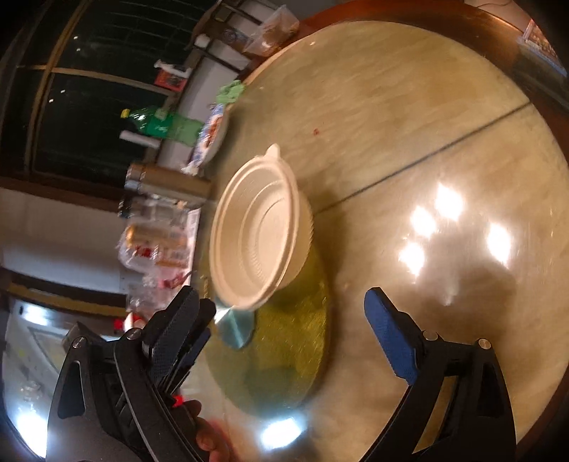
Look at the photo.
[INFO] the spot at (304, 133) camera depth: 10.9 in
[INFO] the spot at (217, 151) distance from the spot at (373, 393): 20.2 in
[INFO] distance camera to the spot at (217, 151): 18.3 in
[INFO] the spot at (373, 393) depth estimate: 5.7 in
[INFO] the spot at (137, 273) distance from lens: 64.6 in
